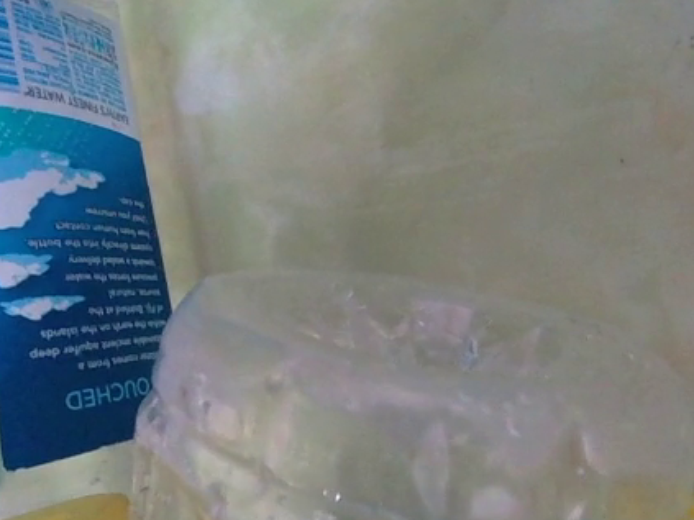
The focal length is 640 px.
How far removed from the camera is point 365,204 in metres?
0.120

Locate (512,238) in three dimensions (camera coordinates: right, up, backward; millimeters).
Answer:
(27, 3, -104)

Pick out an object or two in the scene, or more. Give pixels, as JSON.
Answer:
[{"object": "clear bottle", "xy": [406, 450]}]

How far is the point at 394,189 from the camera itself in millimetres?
116

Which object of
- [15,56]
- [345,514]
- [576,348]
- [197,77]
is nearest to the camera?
[345,514]

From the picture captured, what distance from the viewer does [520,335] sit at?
0.321ft

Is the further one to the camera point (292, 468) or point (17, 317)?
point (17, 317)

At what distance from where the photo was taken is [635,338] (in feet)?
0.307

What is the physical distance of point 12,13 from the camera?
0.390ft

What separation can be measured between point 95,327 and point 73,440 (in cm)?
2.0

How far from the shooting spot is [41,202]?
114mm

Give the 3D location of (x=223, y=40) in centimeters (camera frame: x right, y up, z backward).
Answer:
(-2.7, 4.8, -14.0)

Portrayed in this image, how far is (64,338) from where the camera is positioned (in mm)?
111

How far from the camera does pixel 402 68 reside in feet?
0.378

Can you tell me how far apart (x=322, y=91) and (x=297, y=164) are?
1.5 centimetres

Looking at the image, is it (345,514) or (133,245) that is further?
(133,245)

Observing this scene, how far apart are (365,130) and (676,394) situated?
69 mm

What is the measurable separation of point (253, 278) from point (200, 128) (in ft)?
0.130
